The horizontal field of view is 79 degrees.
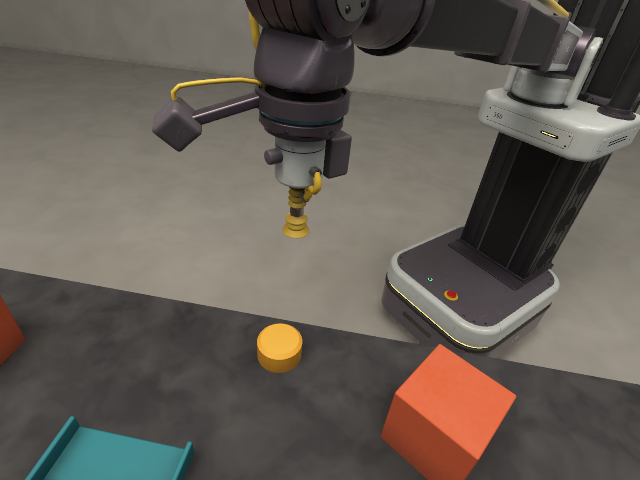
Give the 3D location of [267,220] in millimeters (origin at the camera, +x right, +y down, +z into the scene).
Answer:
(-283, -105, 2102)

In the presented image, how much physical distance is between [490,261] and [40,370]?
148.1 centimetres

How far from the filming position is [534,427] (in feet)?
1.36

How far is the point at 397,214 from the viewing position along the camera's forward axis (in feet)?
7.39

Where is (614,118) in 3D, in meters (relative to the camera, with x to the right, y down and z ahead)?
(0.757, -0.312, 1.003)

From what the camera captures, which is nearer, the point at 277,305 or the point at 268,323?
the point at 268,323

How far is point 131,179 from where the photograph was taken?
2.34 m

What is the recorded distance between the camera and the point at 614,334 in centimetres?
162.6

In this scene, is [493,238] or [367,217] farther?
[367,217]

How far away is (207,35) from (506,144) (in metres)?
3.79

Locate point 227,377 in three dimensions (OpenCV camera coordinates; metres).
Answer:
(-0.103, 0.153, 0.433)

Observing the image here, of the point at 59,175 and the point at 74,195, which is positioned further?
the point at 59,175

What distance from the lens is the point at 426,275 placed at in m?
1.45

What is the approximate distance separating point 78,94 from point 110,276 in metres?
2.61

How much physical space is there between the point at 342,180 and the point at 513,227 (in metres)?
1.30

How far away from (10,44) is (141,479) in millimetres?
5962

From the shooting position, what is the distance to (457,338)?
4.285 feet

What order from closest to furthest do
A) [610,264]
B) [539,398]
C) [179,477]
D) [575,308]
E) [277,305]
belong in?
[179,477]
[539,398]
[277,305]
[575,308]
[610,264]

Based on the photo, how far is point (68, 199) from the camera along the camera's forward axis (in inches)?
83.32

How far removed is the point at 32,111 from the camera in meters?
3.06

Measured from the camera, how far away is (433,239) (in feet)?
5.38

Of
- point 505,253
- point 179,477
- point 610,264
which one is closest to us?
point 179,477

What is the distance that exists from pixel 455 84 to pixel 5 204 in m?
3.87
